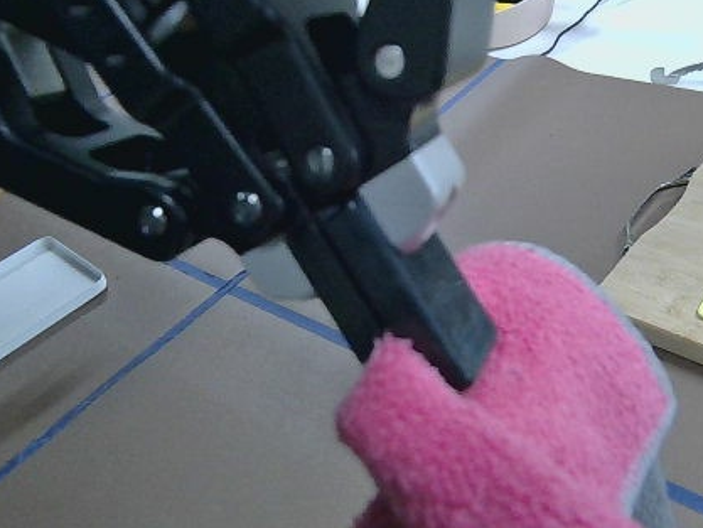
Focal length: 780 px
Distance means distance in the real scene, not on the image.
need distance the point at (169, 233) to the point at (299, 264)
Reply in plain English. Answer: Roughly 2.9 centimetres.
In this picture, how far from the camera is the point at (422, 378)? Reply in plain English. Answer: Around 15.0 centimetres.
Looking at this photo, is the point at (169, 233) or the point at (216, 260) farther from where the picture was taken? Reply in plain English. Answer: Looks like the point at (216, 260).
